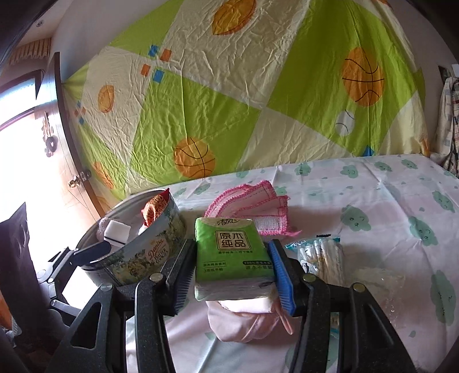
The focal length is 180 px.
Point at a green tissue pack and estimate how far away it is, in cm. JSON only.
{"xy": [233, 260], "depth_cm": 10.0}
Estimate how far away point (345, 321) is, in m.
0.05
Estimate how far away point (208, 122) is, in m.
0.45
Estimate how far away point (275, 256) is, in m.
0.10
